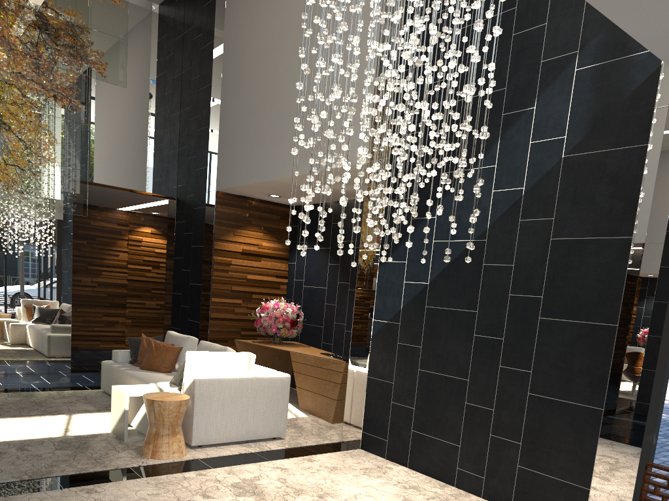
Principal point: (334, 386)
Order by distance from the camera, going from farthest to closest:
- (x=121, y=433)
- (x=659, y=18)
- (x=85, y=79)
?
(x=85, y=79)
(x=121, y=433)
(x=659, y=18)

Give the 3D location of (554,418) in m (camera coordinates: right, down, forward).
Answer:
(1.57, 0.23, 4.01)

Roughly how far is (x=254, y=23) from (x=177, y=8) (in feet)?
7.58

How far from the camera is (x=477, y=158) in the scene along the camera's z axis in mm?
4453

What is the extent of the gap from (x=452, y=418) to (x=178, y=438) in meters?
2.34

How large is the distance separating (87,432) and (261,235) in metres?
4.28

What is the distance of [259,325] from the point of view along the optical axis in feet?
26.1

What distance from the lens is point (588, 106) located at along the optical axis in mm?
3750

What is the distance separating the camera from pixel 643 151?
3.49 metres

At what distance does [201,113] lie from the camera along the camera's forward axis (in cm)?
817

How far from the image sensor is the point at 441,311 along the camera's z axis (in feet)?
15.7

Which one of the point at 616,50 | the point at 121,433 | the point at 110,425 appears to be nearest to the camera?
the point at 616,50

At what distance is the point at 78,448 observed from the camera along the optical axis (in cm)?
486

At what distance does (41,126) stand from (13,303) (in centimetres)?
240

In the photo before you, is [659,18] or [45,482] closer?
[659,18]

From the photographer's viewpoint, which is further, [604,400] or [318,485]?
[318,485]

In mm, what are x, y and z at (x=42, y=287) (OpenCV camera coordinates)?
(-4139, -1397, 7993)

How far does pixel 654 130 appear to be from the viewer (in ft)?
11.3

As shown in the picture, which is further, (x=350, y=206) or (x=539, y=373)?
(x=350, y=206)

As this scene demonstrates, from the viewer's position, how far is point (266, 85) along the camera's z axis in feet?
22.3

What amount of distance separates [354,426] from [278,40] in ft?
15.1

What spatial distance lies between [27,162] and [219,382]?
13.5 feet

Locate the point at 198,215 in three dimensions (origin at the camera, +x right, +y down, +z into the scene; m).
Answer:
(-2.01, -2.52, 8.34)
